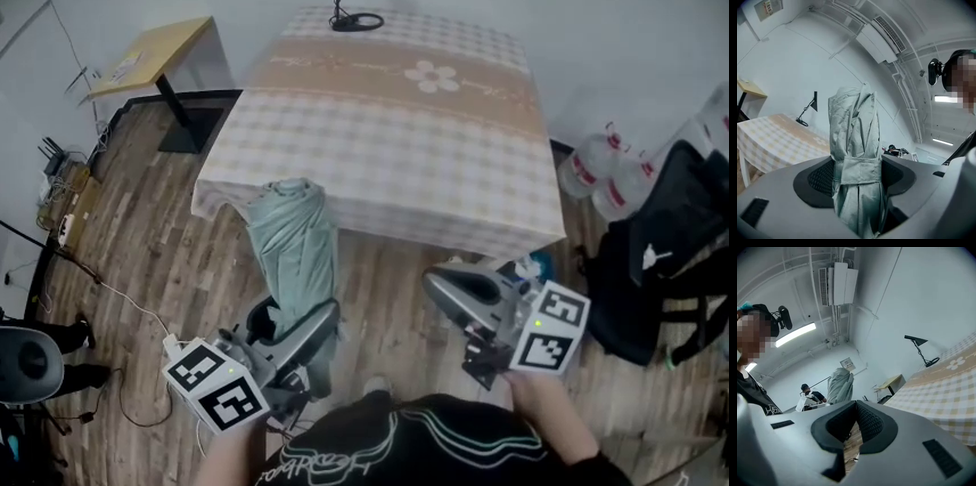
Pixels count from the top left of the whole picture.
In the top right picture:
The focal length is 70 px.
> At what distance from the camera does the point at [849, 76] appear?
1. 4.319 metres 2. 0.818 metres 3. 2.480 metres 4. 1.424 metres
4
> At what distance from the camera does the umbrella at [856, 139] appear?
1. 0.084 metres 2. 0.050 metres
1
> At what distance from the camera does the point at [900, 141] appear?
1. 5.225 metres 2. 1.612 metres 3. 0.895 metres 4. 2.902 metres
4
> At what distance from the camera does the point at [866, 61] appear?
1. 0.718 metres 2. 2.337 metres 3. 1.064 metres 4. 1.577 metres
4
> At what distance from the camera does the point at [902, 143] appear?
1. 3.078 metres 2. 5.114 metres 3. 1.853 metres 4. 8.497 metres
1
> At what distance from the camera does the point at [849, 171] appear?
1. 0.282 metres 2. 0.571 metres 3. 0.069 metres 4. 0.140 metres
3
